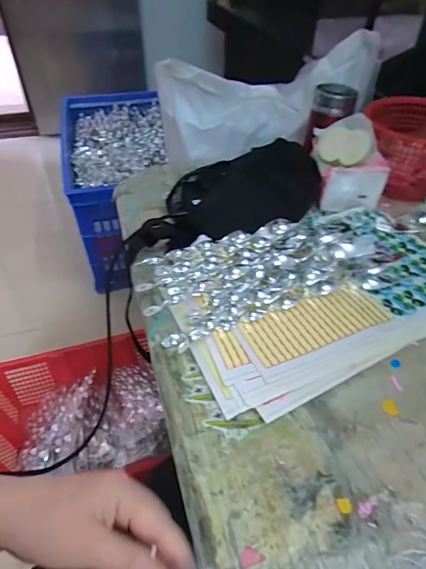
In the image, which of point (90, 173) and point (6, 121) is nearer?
point (90, 173)

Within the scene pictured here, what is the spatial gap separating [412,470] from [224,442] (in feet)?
0.559

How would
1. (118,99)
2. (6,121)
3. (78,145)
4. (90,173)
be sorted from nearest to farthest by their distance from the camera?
(90,173) → (78,145) → (118,99) → (6,121)

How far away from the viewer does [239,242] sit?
538 mm

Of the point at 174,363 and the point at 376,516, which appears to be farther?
the point at 174,363

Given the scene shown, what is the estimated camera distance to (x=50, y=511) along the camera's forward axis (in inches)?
9.54

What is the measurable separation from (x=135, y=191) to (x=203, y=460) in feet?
1.518

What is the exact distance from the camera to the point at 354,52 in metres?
0.765

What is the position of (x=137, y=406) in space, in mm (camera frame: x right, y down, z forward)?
(-171, 275, 881)

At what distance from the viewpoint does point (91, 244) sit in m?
1.271

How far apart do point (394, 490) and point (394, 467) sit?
0.021 m

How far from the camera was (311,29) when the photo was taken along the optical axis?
197.9 cm

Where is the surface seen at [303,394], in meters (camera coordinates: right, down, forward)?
(0.092, 0.111, 0.394)

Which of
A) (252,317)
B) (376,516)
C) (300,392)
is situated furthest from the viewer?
(252,317)

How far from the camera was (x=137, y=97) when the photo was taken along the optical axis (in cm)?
174.6

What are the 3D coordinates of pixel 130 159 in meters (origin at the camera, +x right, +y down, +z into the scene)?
(-0.278, -0.420, 1.309)

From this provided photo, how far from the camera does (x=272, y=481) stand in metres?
0.342

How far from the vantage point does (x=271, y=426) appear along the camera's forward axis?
376 millimetres

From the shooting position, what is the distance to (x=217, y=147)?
2.575 feet

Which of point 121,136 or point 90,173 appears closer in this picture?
point 90,173

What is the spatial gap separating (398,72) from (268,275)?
758 millimetres

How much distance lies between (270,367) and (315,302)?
0.114 meters

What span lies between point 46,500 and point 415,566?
10.83 inches
